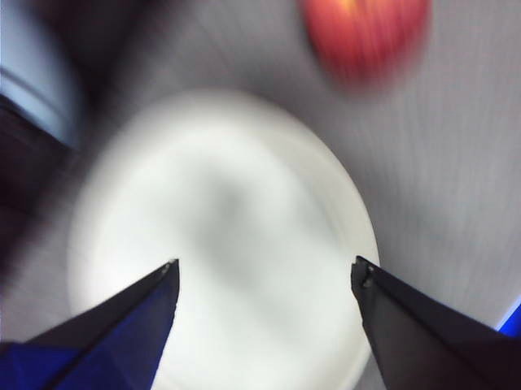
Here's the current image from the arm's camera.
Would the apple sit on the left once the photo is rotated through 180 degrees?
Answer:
yes
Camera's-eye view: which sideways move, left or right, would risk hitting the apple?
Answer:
right
